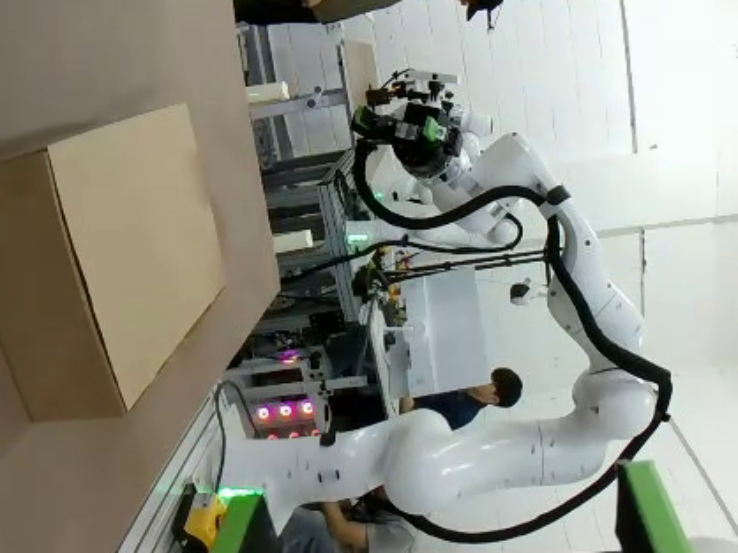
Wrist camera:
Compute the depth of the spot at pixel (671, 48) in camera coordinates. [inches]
The depth is 142.5 inches.

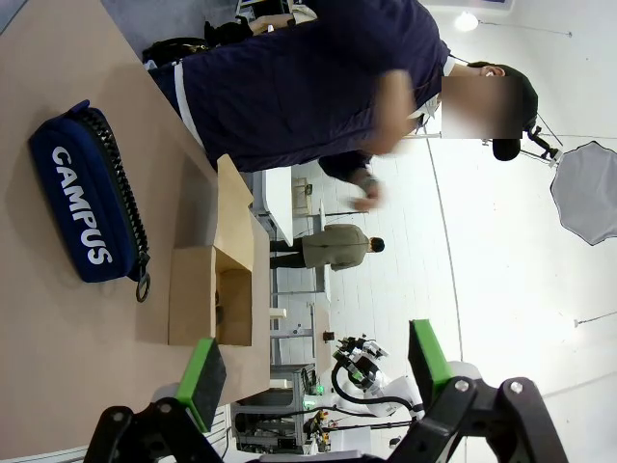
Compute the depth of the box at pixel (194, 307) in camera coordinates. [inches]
The depth is 23.2 inches.

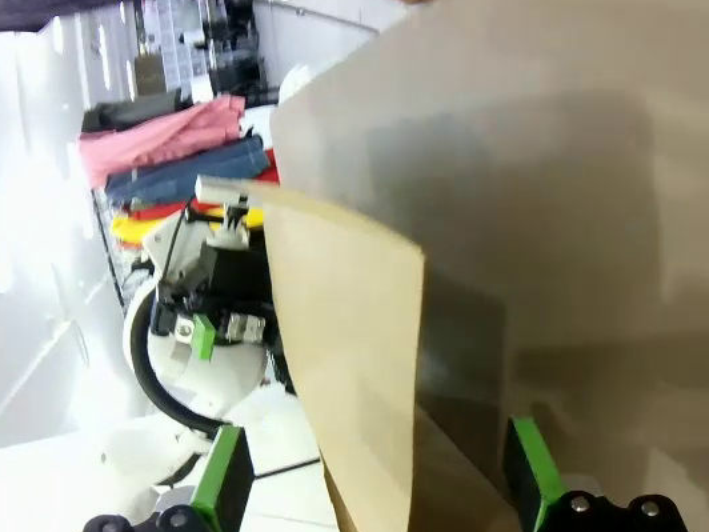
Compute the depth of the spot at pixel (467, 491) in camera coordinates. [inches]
The depth is 10.0 inches.

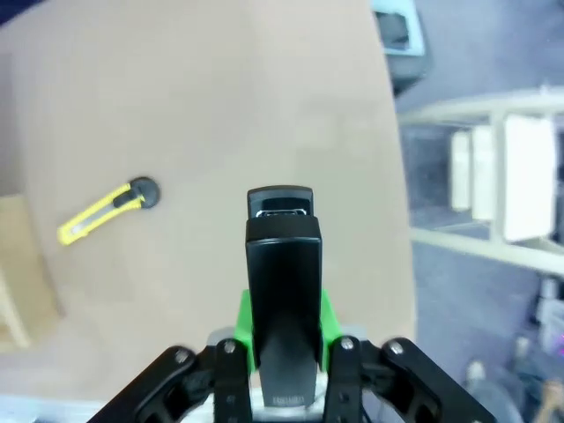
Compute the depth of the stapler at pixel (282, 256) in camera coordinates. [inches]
The depth is 4.3 inches.

